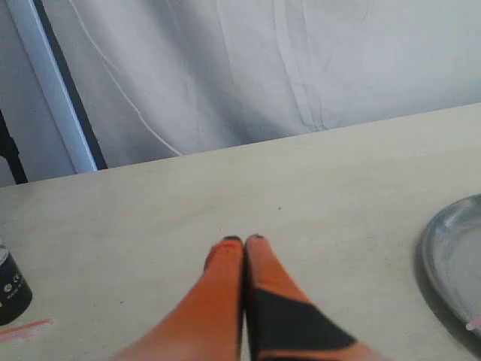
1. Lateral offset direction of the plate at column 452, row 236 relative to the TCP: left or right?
right
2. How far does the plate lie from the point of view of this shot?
roughly 38.7 cm
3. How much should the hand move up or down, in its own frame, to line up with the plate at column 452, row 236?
13.4 cm down
